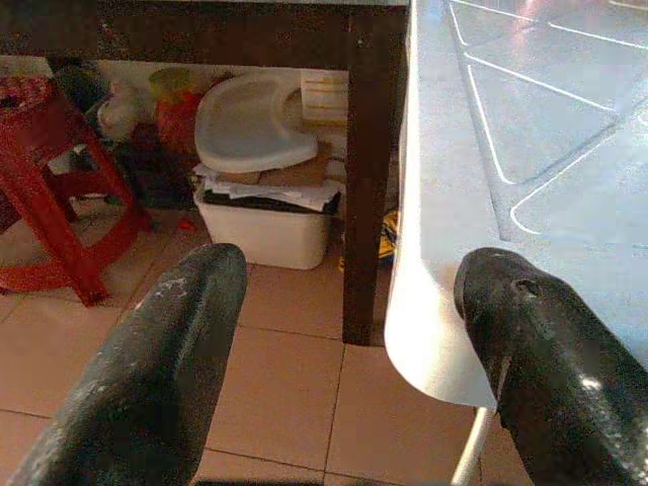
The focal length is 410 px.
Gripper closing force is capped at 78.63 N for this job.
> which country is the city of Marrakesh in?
Marrakesh is in Morocco.
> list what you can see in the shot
Two black gripper fingers, a red stool, a dark wooden frame, a white bin with papers and a white tray on top, a pale surface with line grooves, and a tiled floor.
> distance camera the dark bench at (204,30)
The dark bench at (204,30) appears at a camera distance of 0.474 metres.
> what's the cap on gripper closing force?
The closing force is capped at 78.63 N.
> Measure the straight-line distance from the dark bench at (204,30) to the point at (216,102).
distance from the dark bench at (204,30) to the point at (216,102) is roughly 0.588 metres
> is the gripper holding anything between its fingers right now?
no, it's empty
> What's the range from the camera to the point at (466,236)?
Seen from the camera, the point at (466,236) lies at a depth of 0.125 metres.
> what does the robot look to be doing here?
moving an open gripper by a white surface's edge
